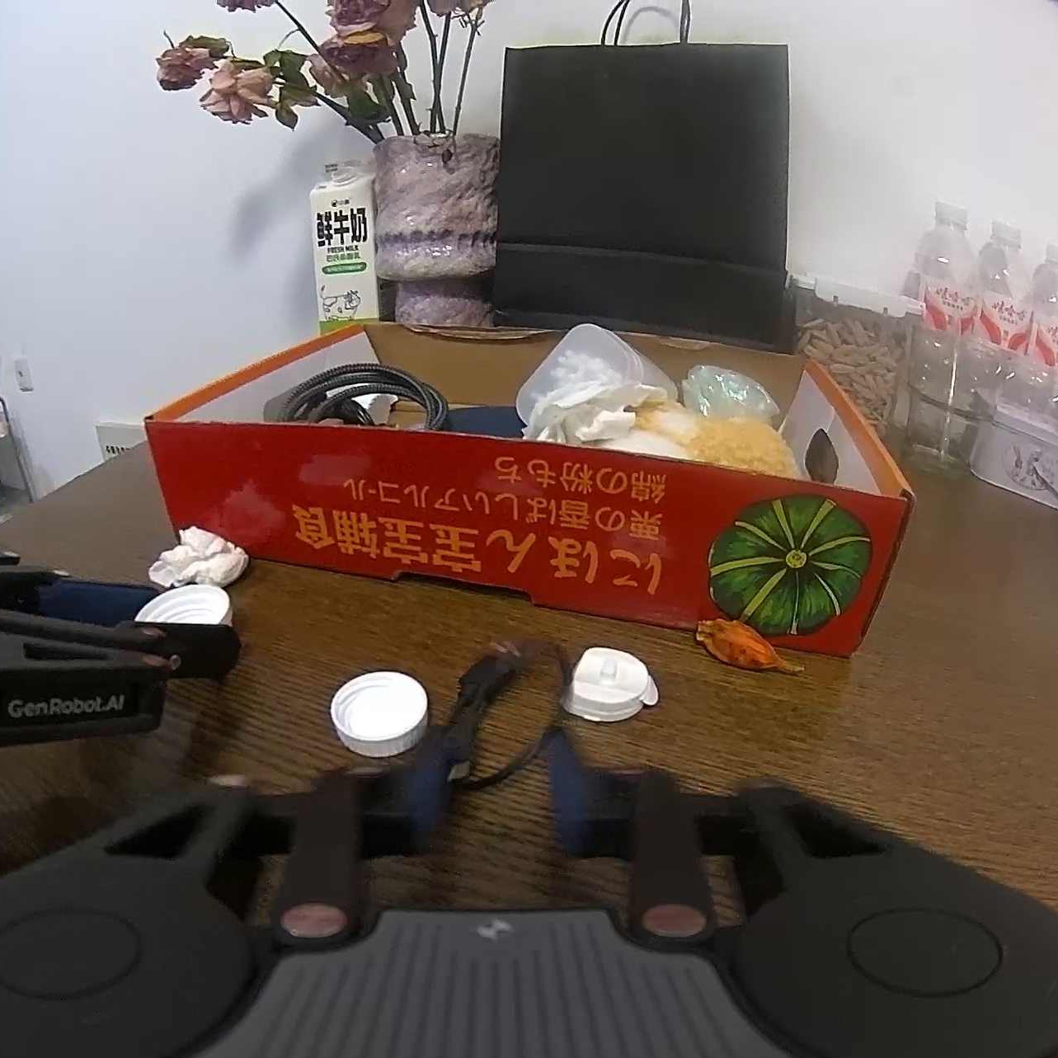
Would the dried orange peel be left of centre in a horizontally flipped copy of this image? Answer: yes
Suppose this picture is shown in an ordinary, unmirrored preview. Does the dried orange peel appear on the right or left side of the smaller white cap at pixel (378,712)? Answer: right
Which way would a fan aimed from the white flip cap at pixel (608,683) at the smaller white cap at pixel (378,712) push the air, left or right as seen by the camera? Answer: left
